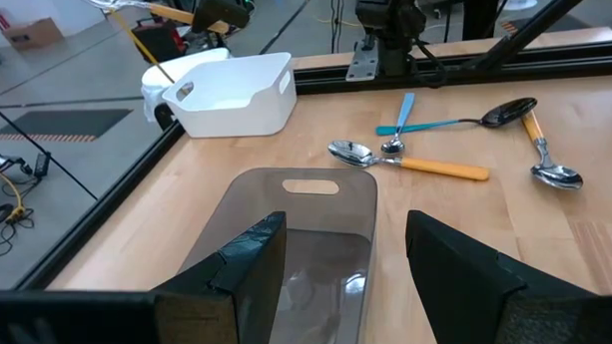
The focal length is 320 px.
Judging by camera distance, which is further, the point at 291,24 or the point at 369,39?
the point at 291,24

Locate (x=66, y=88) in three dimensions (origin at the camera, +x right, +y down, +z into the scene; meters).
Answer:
(-2.961, -1.037, 4.030)

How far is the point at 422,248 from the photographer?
0.295 feet

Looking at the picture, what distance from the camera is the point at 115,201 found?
0.460 metres

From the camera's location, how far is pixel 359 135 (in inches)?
18.68

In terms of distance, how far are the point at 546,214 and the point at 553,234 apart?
25 millimetres

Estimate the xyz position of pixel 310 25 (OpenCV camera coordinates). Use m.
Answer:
(0.060, -1.694, 3.731)

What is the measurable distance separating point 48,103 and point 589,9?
5517 millimetres

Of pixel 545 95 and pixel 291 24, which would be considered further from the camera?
pixel 291 24

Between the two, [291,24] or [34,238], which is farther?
[291,24]

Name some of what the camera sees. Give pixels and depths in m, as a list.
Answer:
- grey bin (292, 204): 0.335 m

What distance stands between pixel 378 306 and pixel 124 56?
5366 millimetres

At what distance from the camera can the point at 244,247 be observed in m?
0.077

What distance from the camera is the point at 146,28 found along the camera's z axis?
3.536 m

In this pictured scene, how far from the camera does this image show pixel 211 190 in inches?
17.56

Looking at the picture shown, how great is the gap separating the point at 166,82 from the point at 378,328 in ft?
5.239

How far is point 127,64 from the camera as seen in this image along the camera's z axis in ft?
14.177

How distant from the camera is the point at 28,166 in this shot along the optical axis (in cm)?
254.9
